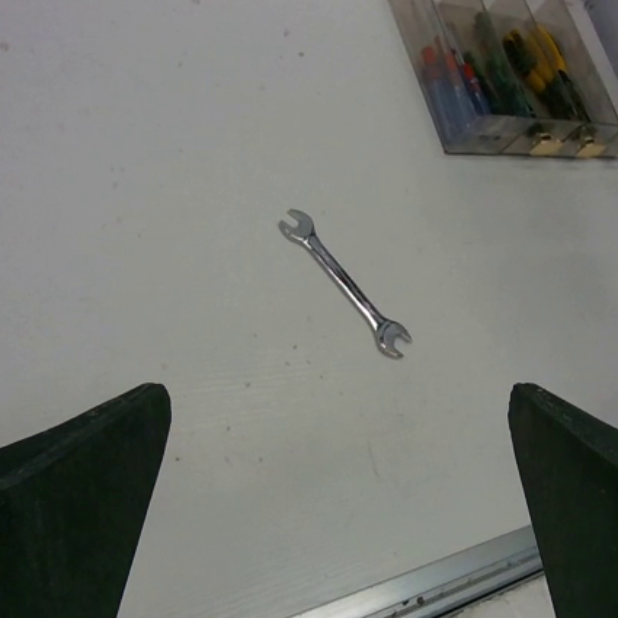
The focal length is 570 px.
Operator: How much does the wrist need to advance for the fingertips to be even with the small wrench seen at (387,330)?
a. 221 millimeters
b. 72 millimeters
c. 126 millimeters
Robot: a. 221 millimeters
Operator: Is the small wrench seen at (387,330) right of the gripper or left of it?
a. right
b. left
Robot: a. right
